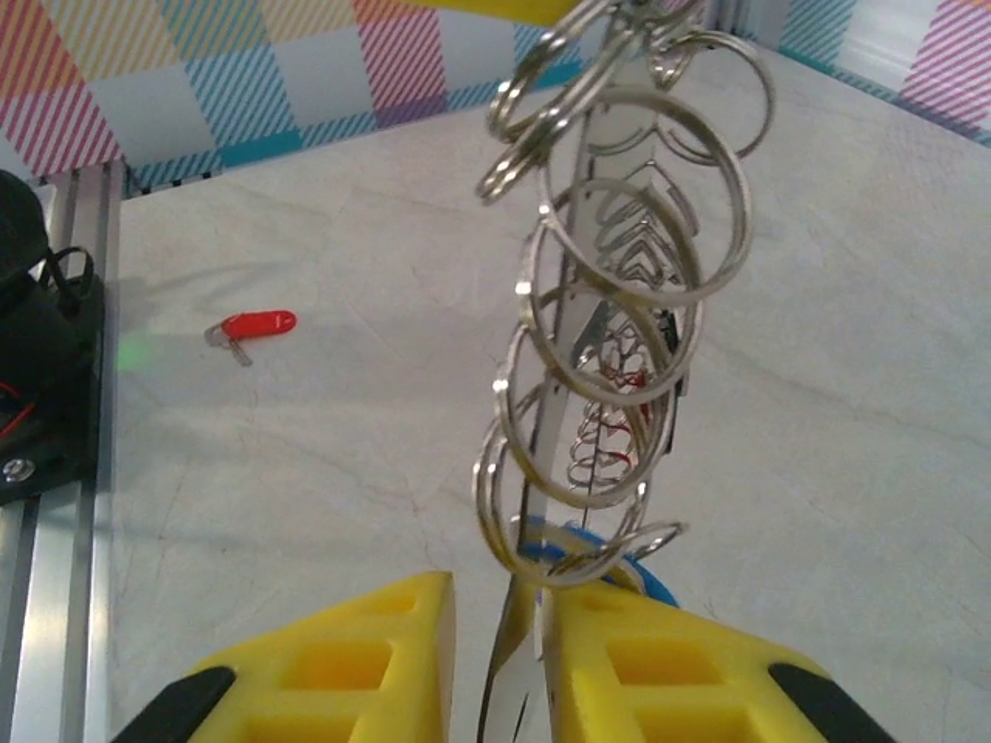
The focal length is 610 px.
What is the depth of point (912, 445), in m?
0.318
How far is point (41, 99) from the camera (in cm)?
55.6
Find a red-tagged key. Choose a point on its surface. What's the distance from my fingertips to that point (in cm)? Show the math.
Where the fingertips would meet: at (498, 603), depth ~ 9.3 cm
Red-tagged key: at (242, 325), depth ~ 41.0 cm
Ahead = object depth - fingertip depth = 41.0 - 9.3 = 31.7 cm
Right of the fingertips ~ -16.8 cm
Down from the fingertips ~ -6.7 cm
Total distance = sqrt(ahead**2 + right**2 + down**2) = sqrt(31.7**2 + (-16.8)**2 + (-6.7)**2) = 36.5 cm
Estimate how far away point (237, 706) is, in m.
0.058
